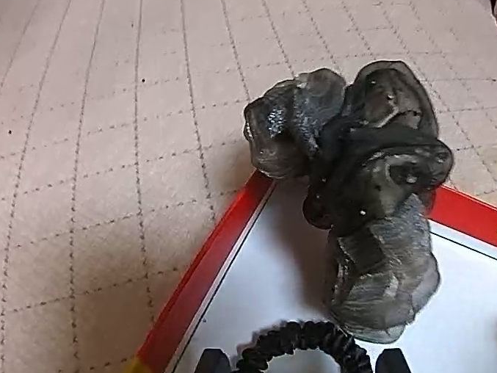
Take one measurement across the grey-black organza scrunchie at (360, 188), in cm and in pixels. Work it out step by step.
True size ≈ 8.0 cm
Opposite edges: (311, 72), (429, 299)
Size in pixels = sqrt((429 - 311)^2 + (299 - 72)^2) = 256 px
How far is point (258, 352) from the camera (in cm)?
16.4
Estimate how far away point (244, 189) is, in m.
0.183
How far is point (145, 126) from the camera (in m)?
0.241
